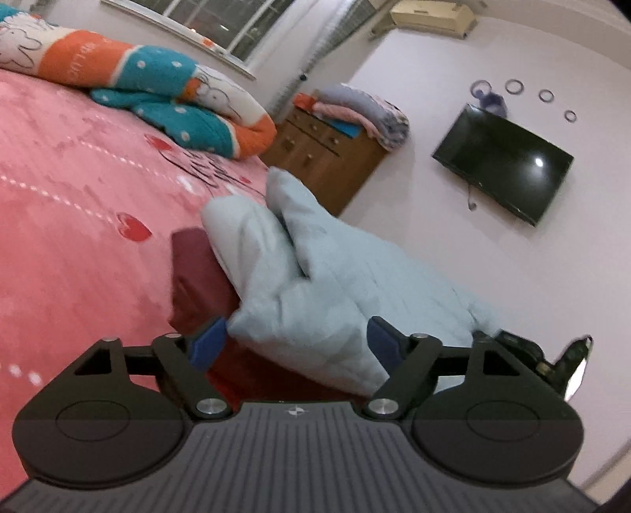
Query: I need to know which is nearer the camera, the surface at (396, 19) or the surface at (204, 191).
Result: surface at (204, 191)
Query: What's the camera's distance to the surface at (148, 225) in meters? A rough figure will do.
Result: 0.35
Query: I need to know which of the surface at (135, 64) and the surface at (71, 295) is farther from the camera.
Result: surface at (135, 64)
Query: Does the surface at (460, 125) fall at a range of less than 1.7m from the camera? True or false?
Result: true
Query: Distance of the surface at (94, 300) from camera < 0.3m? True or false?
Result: true
